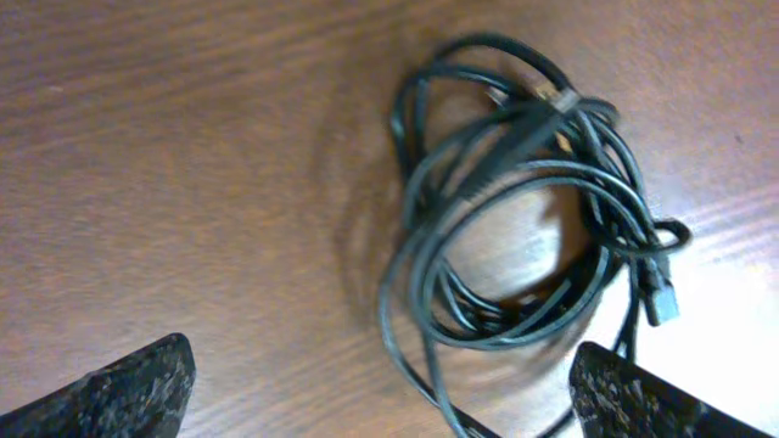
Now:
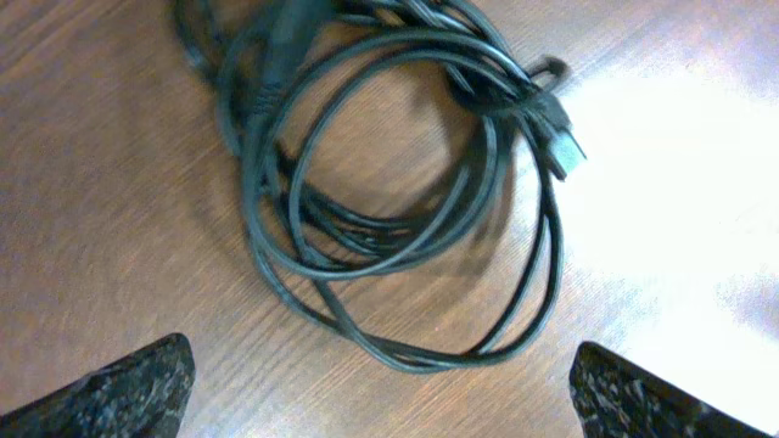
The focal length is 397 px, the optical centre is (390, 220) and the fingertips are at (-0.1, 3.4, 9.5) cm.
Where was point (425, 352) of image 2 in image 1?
[493, 435]
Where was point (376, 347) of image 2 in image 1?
[455, 416]
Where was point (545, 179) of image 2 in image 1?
[634, 316]
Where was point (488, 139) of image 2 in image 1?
[599, 266]
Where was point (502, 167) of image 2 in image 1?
[600, 292]
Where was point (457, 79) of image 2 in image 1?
[593, 208]
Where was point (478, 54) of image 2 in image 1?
[626, 199]
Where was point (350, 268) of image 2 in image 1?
[451, 335]
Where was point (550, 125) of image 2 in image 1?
[661, 278]
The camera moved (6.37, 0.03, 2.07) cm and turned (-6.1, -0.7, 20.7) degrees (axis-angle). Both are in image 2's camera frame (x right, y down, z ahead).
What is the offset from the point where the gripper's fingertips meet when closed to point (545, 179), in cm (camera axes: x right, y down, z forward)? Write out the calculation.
Same point in image 1: (634, 316)
Lens distortion: small
With the camera's turn undone = (634, 316) rotated by (6.1, 0.7, -20.7) degrees = (649, 181)
Disparity in x = 649 − 545 = 104 px
Pixels from centre = 649 − 390 = 259 px
Depth = (focal length × move right − pixels from centre × move ahead) / disparity = (397 × 6.37 − 259 × 2.07) / 104 = (2528.89 − 536.13) / 104 = 1992.76 / 104 = 19.2 cm
Right of the camera = (x − centre x) × depth / focal length = (545 − 390) × 19.2 / 397 = 7.5 cm
Down from the camera = (y − centre y) × depth / focal length = (179 − 220) × 19.2 / 397 = -2.0 cm
Offset = (right, down, depth) − fingertips = (7.5, -2.0, 19.2) − (-0.1, 3.4, 9.5) = (7.6, -5.4, 9.7) cm
Between the fingers? no
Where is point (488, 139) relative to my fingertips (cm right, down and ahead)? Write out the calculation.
Same point in image 1: (599, 266)
Lens distortion: small
With the camera's turn undone = (599, 266) rotated by (6.1, 0.7, -20.7) degrees = (601, 146)
Disparity in x = 601 − 488 = 113 px
Pixels from centre = 601 − 390 = 211 px
Depth = (focal length × move right − pixels from centre × move ahead) / disparity = (397 × 6.37 − 211 × 2.07) / 113 = (2528.89 − 436.77) / 113 = 2092.12 / 113 = 18.5 cm
Right of the camera = (x − centre x) × depth / focal length = (488 − 390) × 18.5 / 397 = 4.6 cm
Down from the camera = (y − centre y) × depth / focal length = (139 − 220) × 18.5 / 397 = -3.8 cm
Offset = (right, down, depth) − fingertips = (4.6, -3.8, 18.5) − (-0.1, 3.4, 9.5) = (4.7, -7.2, 9.0) cm
Between the fingers? no
